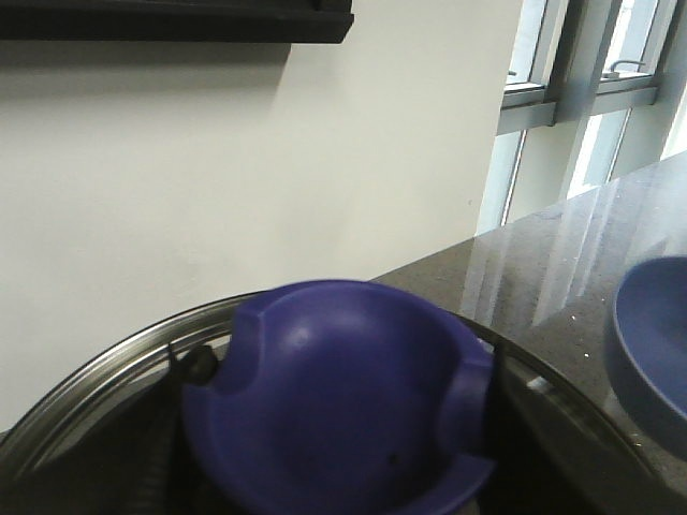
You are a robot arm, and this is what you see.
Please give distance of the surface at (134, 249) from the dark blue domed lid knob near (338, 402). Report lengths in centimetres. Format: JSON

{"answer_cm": 37.4}

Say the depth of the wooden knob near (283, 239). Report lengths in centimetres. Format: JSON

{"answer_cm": null}

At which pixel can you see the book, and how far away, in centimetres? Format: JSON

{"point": null, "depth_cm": null}

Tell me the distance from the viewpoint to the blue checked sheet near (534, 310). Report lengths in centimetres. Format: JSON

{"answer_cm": null}

